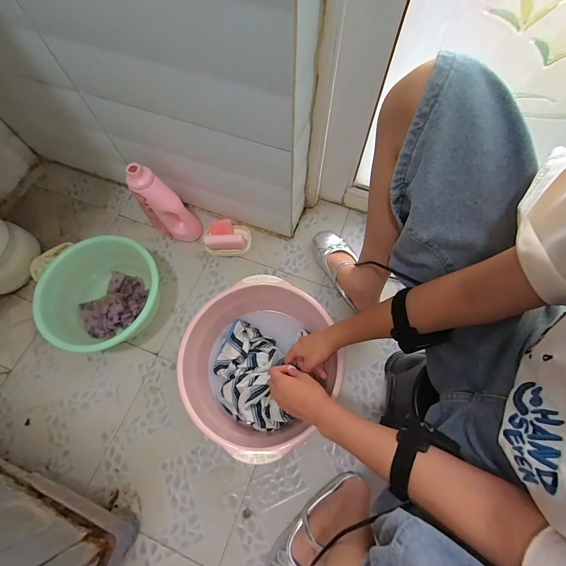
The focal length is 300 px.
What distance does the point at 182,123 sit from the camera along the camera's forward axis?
1.852ft

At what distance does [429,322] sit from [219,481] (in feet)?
1.703

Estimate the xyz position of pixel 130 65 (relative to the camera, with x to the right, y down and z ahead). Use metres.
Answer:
(-0.249, -0.354, 0.484)

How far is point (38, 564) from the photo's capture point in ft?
1.305

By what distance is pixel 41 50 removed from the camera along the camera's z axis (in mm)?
537

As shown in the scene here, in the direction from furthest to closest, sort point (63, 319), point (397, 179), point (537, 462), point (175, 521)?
1. point (63, 319)
2. point (175, 521)
3. point (397, 179)
4. point (537, 462)

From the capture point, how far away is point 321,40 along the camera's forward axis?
1.462ft

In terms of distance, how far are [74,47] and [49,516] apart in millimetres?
784

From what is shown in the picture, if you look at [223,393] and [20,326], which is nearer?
[223,393]

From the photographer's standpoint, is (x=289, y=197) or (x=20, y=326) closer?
(x=289, y=197)

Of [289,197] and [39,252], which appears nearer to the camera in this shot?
[289,197]

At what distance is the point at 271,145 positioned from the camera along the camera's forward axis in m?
0.530

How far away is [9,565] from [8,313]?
1.936 ft

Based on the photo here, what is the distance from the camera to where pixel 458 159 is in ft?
1.060

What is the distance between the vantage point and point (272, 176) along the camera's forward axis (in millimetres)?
618

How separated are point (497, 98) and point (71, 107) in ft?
2.619

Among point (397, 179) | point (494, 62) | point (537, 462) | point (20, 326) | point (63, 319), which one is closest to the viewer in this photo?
point (537, 462)

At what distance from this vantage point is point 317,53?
0.458m

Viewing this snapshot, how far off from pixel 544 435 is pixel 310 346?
1.087 feet

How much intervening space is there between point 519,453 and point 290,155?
1.676 ft

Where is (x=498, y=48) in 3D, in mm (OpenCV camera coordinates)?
(303, -329, 418)

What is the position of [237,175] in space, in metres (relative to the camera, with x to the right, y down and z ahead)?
(-0.099, -0.237, 0.653)

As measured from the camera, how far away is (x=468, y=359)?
404mm
